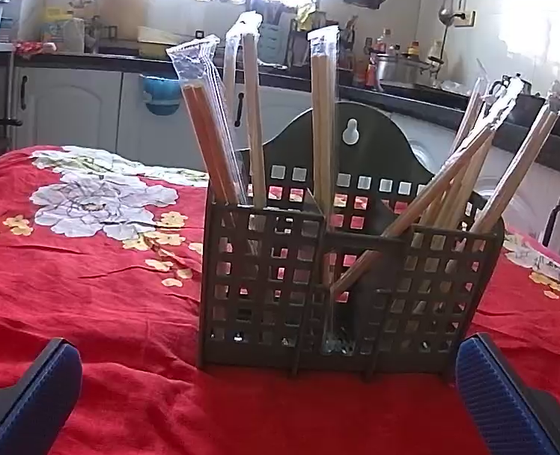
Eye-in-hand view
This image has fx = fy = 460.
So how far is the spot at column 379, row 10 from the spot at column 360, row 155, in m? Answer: 2.16m
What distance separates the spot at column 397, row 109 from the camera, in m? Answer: 1.25m
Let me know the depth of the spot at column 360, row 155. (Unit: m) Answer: 0.31m
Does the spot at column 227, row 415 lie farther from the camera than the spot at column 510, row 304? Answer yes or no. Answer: No
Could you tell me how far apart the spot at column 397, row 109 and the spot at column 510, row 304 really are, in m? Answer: 0.96m
